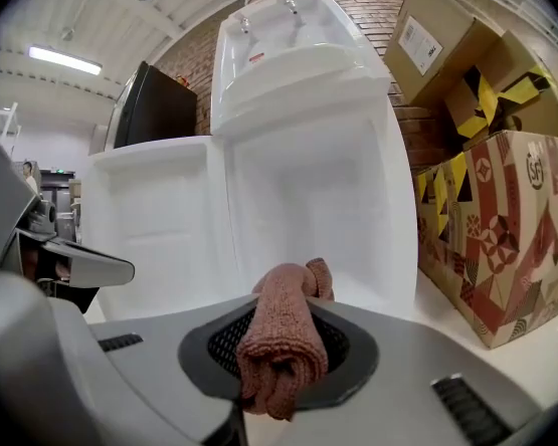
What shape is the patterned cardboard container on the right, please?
It is box-shaped, with flat sides and straight edges.
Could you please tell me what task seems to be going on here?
Moving a brownish-pink cloth with a gripper
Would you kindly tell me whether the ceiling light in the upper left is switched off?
No, it is lit.
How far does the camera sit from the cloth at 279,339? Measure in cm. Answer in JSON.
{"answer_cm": 5}
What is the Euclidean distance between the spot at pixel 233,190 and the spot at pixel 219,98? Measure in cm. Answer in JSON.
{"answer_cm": 17}
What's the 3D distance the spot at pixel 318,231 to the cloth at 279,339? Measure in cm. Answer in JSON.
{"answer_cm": 35}
